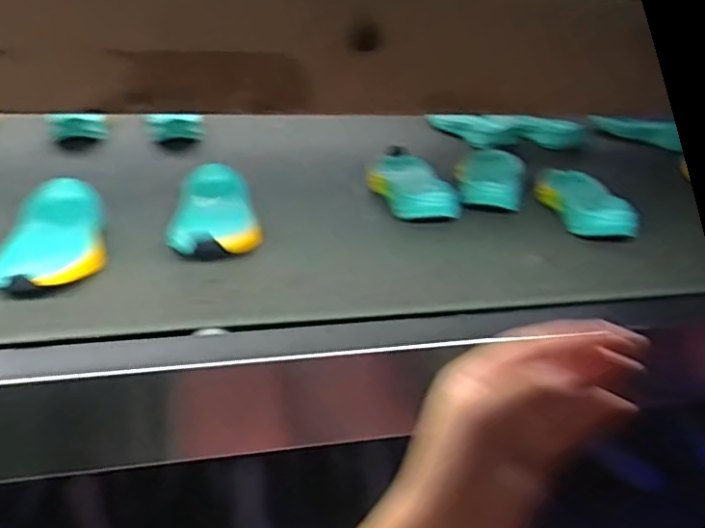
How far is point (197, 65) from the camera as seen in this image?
28.1 centimetres

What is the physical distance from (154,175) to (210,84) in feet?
2.185

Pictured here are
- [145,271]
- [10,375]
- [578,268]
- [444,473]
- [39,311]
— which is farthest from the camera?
[578,268]

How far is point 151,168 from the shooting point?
0.907 meters

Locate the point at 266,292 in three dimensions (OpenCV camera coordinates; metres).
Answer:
(-0.080, 0.026, 0.584)

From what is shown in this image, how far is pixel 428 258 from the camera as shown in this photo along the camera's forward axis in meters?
0.754

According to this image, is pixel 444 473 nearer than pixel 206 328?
Yes

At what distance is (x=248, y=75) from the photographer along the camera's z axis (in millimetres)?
285

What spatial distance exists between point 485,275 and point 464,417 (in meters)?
0.471

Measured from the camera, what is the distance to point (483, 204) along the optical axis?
782mm

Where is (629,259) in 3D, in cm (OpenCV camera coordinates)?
(30.9, -0.5, 70.3)

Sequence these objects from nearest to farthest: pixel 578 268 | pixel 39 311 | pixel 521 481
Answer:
pixel 521 481 → pixel 39 311 → pixel 578 268

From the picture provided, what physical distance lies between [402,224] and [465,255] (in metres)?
0.086

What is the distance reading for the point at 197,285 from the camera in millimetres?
594

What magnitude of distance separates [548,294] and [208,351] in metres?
0.331

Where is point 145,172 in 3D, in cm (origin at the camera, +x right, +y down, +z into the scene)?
(-29.8, -13.1, 91.1)

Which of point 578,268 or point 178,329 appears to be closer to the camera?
point 178,329

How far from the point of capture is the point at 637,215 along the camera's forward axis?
0.725 metres

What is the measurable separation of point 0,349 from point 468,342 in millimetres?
372

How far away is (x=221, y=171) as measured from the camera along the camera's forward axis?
2.518 feet

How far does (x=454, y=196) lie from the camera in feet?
2.532

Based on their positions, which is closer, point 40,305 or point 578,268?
point 40,305

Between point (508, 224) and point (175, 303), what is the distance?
15.45 inches
